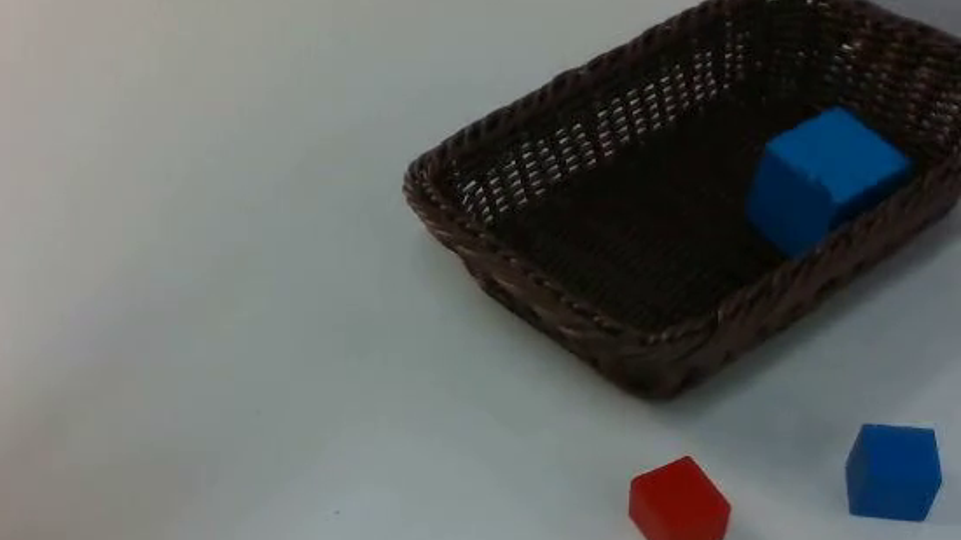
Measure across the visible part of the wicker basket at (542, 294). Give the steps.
Physical size ≈ 27.7 cm
Edges: (501, 303), (949, 34)
Size in pixels = √((949 − 501)² + (303 − 34)²) = 523 px
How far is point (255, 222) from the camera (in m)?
0.625
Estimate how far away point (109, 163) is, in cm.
67.5
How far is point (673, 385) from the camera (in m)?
0.484
